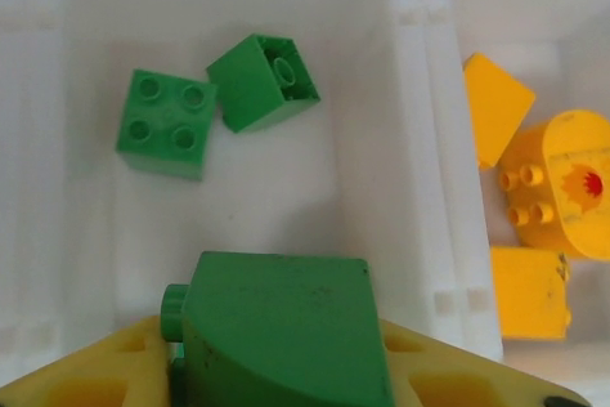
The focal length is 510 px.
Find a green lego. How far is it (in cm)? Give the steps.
Position in the image: (261, 77)
Edge pixels: (240, 41), (277, 121)
Size in pixels = sqrt((277 - 240)^2 + (121 - 41)^2) = 88 px
Actual size ≈ 3.6 cm
Distance from the camera = focal length * actual size / size in pixels = 510 * 3.6 / 88 = 20.9 cm
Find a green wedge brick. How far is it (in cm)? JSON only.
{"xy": [279, 380], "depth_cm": 6.4}
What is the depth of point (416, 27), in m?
0.164
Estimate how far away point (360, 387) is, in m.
0.063
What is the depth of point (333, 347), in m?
0.069
